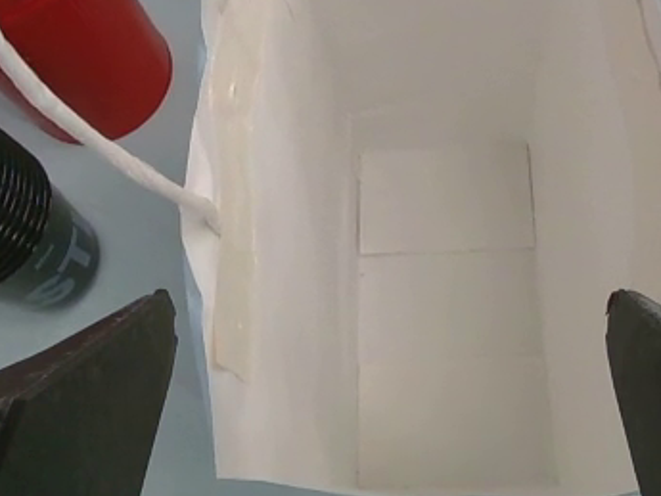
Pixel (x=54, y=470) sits 103 millimeters from the camera.
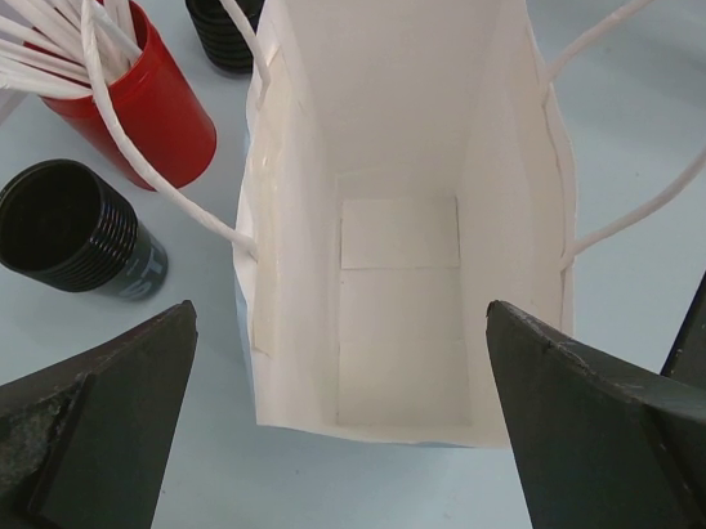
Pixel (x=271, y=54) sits 238 millimeters from the camera.
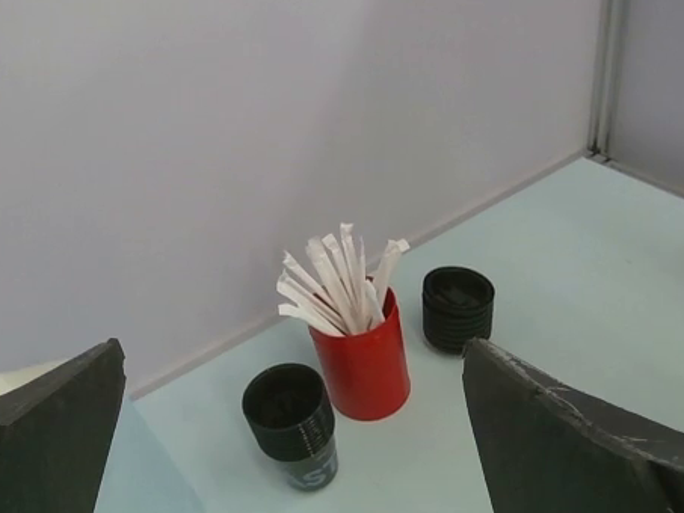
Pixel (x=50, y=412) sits 101 millimeters from the camera.
